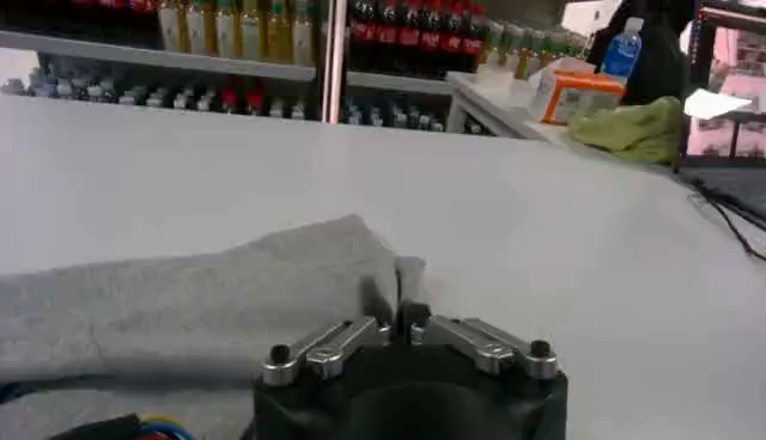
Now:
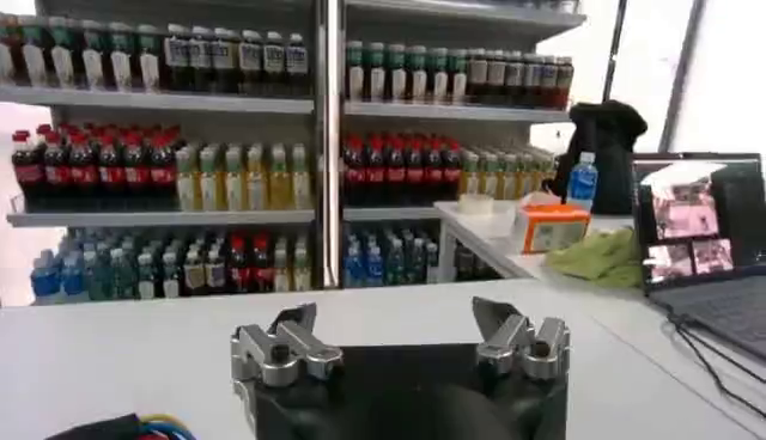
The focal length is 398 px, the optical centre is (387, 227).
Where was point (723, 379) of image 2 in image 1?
[751, 244]
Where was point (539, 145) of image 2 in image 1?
[572, 28]
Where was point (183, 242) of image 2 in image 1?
[170, 90]
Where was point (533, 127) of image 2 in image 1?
[569, 6]
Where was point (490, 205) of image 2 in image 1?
[509, 79]
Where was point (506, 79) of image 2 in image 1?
out of view
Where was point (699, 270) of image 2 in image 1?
[738, 152]
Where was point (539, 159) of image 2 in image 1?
[570, 41]
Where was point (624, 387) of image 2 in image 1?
[645, 240]
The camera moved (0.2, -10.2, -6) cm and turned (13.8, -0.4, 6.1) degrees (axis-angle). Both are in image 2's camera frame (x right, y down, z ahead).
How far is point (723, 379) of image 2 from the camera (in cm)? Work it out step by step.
Match in image 1: (751, 244)
Lens distortion: small
With the camera's turn undone = (751, 244) rotated by (-13.8, 0.4, -6.1) degrees = (771, 302)
Disparity in y = 302 − 379 = -77 px
Pixels from centre = 302 − 227 = 75 px
Depth = (focal length × move down − pixels from centre × move ahead) / disparity = (398 × (-10.2) − 75 × (-6)) / (-77) = (-4059.6 − (-450)) / (-77) = -3609.6 / (-77) = 46.9 cm
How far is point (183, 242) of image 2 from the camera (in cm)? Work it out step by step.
Match in image 1: (170, 90)
Lens distortion: small
With the camera's turn undone = (170, 90) rotated by (-13.8, 0.4, -6.1) degrees = (175, 213)
Disparity in y = 213 − 242 = -29 px
Pixels from centre = 213 − 227 = -14 px
Depth = (focal length × move down − pixels from centre × move ahead) / disparity = (398 × (-10.2) − (-14) × (-6)) / (-29) = (-4059.6 − 84) / (-29) = -4143.6 / (-29) = 142.9 cm
